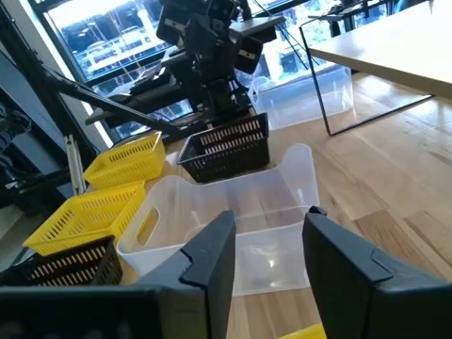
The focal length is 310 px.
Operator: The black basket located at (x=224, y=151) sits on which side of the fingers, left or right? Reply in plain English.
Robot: The black basket located at (x=224, y=151) lies to the gripper's left.
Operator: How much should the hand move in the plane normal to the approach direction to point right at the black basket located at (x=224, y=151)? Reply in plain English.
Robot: The sideways and vertical offset from the gripper's axis to the black basket located at (x=224, y=151) is 3.8 cm to the left and 8.4 cm down.
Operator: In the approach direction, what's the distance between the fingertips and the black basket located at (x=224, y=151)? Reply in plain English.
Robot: To be level with the black basket located at (x=224, y=151), the gripper must still advance 36.7 cm.
